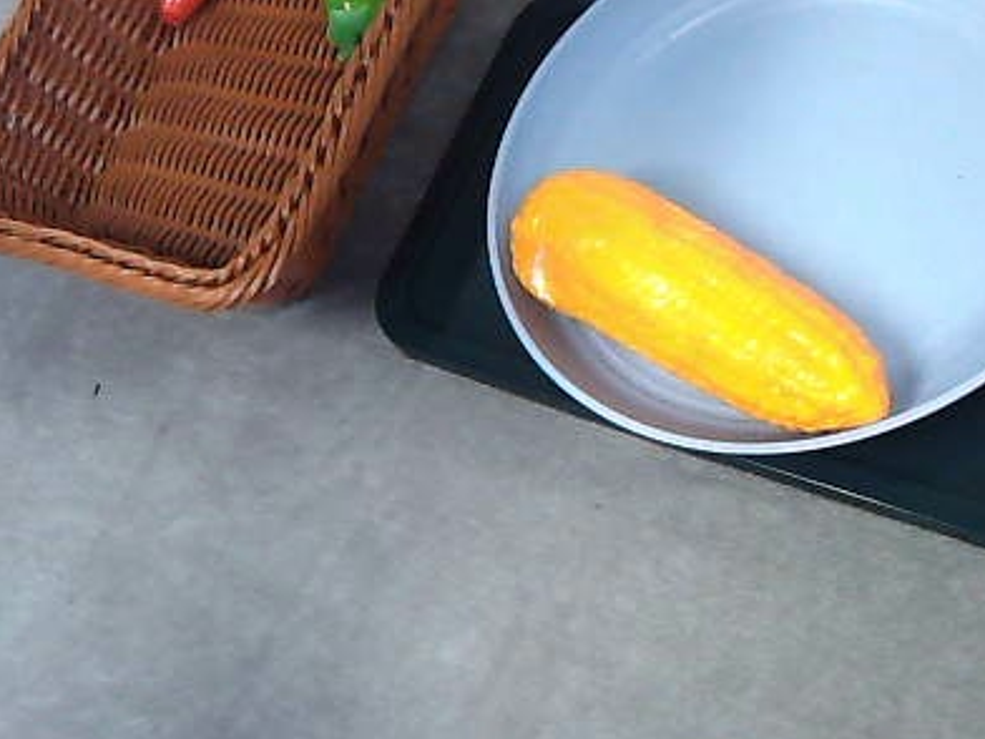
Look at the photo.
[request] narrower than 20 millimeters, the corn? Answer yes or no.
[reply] No
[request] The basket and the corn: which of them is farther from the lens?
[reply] The basket
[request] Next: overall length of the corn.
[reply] 127 millimeters
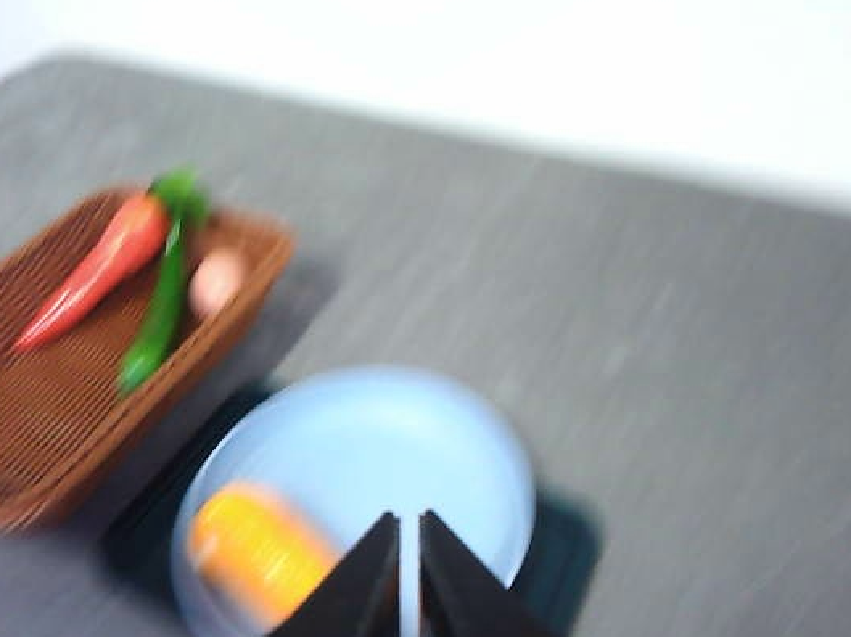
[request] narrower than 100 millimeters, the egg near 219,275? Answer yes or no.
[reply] Yes
